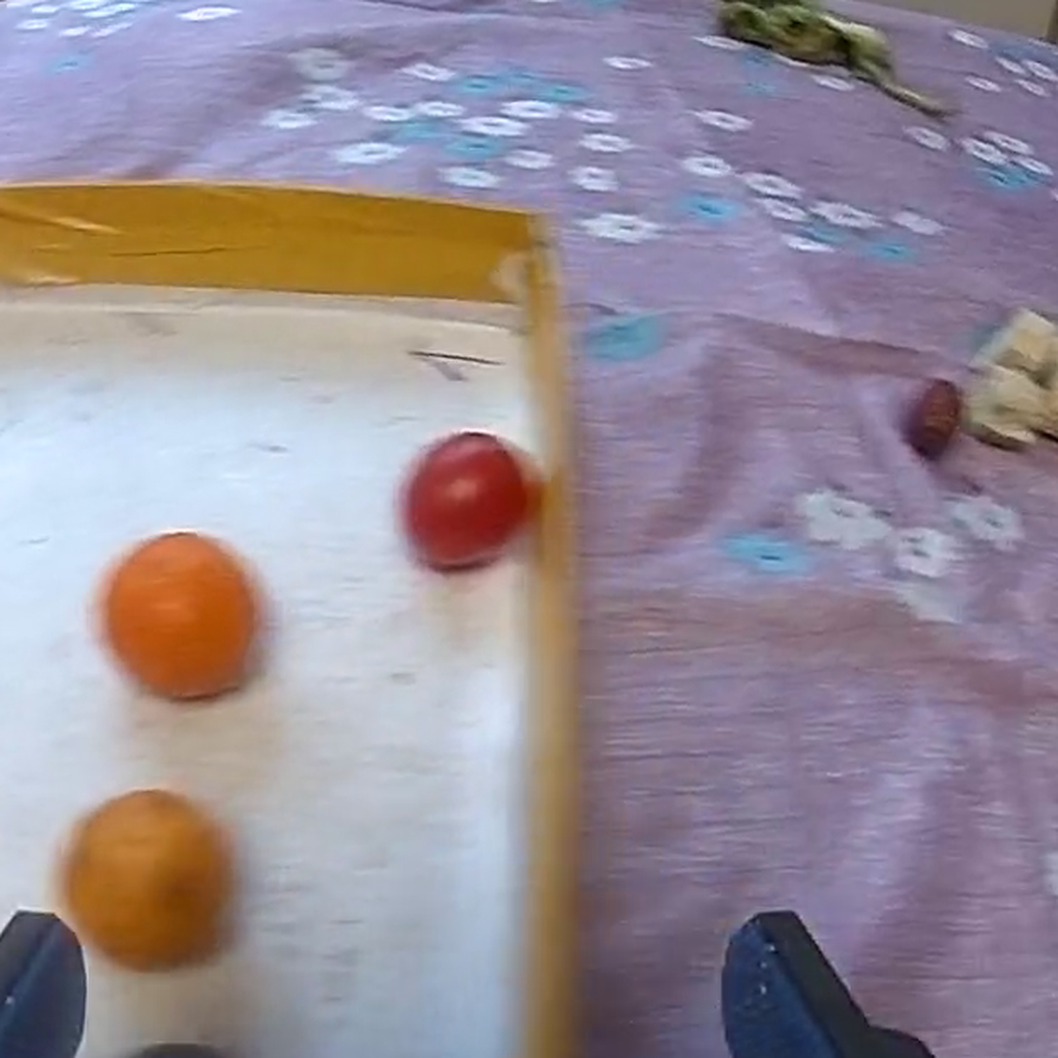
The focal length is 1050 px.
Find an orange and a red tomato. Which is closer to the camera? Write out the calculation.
Orange: at (182, 592), depth ≈ 20.4 cm
Red tomato: at (466, 494), depth ≈ 23.0 cm
Depths: 20.4 < 23.0
Answer: orange
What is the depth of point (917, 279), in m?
0.331
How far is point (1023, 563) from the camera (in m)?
0.249
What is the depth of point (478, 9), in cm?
50.7
